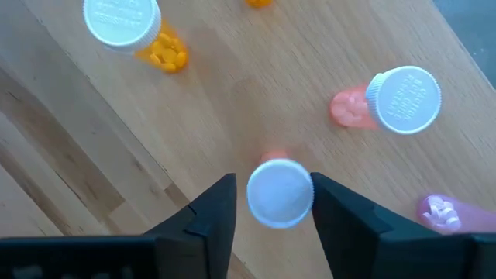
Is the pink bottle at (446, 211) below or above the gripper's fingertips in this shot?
Below.
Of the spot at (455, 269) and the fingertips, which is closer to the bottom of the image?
The spot at (455, 269).
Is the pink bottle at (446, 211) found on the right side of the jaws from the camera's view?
Yes.
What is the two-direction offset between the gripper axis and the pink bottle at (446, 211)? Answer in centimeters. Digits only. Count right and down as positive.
[10.9, 4.0]
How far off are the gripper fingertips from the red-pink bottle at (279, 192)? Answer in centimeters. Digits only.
1.3
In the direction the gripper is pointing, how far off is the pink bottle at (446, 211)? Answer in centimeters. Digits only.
3.3
